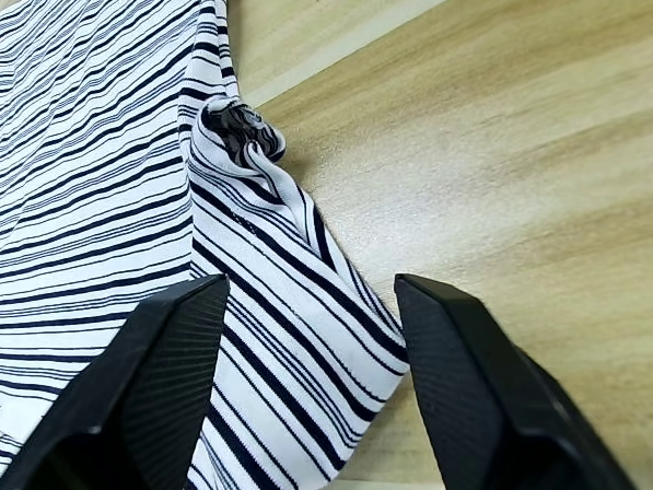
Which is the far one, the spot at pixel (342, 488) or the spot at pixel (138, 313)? spot at pixel (342, 488)
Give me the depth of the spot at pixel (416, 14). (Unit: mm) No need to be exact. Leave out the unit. 133
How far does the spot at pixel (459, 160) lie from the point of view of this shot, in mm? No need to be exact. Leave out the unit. 115
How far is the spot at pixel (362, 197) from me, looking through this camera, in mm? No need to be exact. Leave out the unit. 127
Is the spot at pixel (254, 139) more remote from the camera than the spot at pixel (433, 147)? Yes.
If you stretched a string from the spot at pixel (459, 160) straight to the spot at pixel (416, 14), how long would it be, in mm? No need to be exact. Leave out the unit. 63
